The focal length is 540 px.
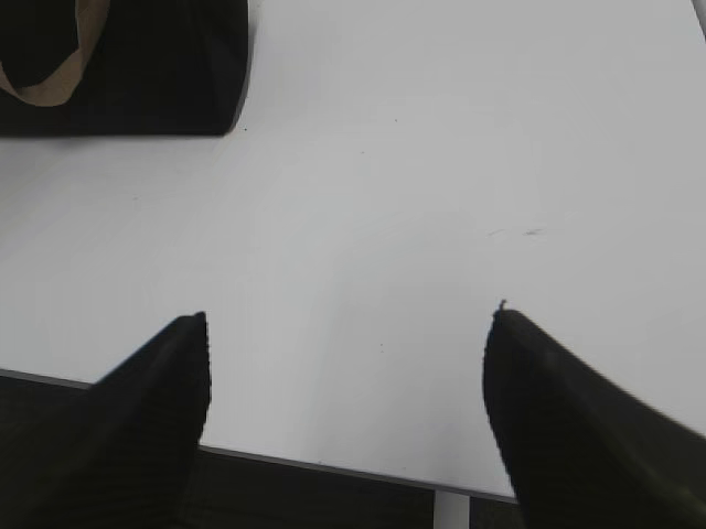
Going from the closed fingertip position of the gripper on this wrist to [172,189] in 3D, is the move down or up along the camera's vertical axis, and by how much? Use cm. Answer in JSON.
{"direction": "up", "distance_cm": 6.7}

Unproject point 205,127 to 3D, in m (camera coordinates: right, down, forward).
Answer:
(-0.121, -0.095, 0.439)

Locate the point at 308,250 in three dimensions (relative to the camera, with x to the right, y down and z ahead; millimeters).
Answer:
(-34, 4, 385)

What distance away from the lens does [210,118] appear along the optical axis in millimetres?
433

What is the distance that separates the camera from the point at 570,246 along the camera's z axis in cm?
39.0

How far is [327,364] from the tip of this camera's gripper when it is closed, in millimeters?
229

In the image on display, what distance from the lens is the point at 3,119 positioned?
0.434m

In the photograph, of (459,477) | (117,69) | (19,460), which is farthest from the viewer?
(117,69)

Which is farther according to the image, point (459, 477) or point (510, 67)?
point (510, 67)

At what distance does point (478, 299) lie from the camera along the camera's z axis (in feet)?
1.207

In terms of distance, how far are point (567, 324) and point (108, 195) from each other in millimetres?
340

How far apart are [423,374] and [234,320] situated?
0.420 feet

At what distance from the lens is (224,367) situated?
342mm

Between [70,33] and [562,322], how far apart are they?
392 mm

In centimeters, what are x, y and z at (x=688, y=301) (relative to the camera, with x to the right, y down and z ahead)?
(22.6, 3.9, 37.1)

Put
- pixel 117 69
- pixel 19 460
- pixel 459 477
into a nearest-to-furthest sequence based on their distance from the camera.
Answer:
pixel 19 460 → pixel 459 477 → pixel 117 69

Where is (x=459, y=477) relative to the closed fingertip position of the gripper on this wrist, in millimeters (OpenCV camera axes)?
(61, 108, 191)

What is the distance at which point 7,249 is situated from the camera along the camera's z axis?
38.2 centimetres

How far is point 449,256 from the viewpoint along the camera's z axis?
38.4cm

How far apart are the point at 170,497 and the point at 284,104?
39.3cm

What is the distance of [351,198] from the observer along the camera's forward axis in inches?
16.06

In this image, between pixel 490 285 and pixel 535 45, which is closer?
pixel 490 285

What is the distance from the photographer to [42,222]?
15.53 inches

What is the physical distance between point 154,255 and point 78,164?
0.106 m

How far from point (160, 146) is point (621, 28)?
1.406 feet

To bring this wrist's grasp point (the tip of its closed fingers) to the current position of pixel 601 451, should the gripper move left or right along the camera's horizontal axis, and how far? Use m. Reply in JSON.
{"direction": "right", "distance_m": 0.034}

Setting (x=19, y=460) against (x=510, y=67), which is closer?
(x=19, y=460)
